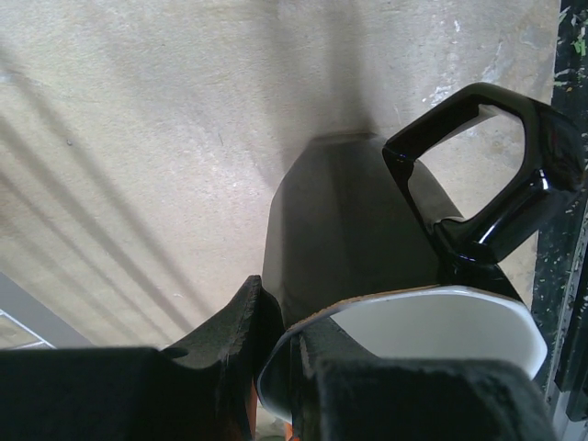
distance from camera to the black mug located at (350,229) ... 109 millimetres
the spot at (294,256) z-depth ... 113 millimetres
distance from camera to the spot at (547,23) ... 151 millimetres
